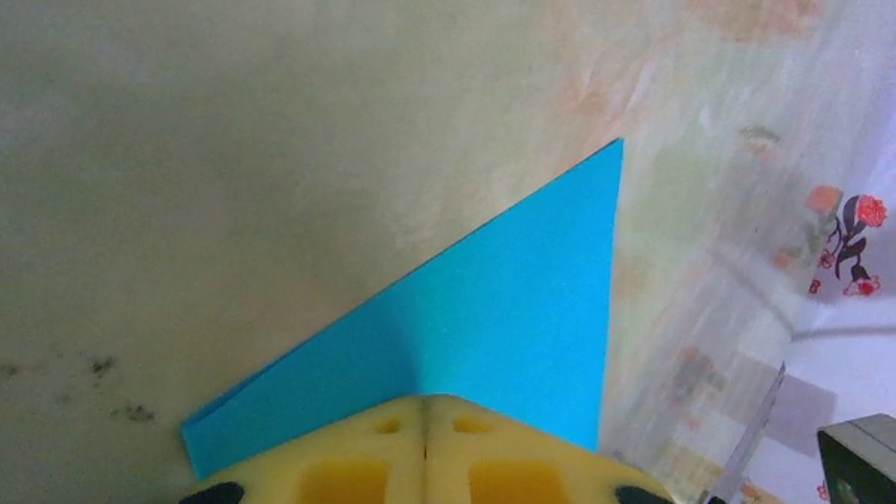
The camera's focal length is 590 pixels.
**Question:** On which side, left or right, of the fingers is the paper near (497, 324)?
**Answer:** Looks like right.

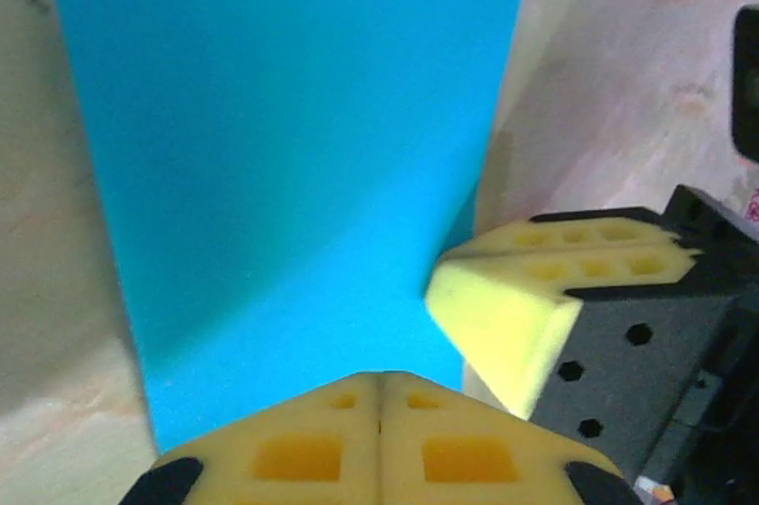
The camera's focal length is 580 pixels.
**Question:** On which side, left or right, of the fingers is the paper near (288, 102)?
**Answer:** Looks like left.

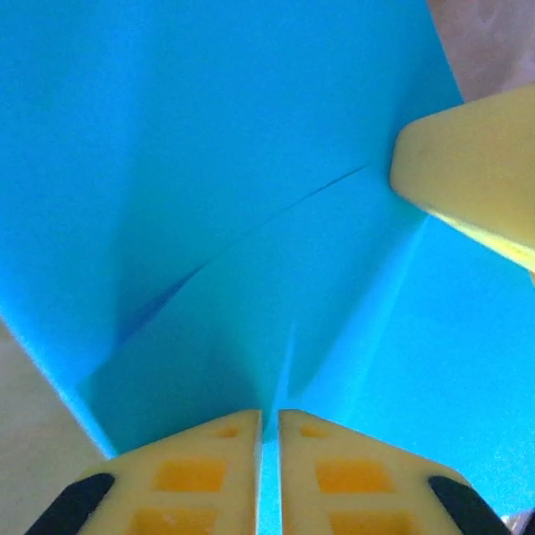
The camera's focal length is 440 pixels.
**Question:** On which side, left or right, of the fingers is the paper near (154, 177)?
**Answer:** Looks like left.

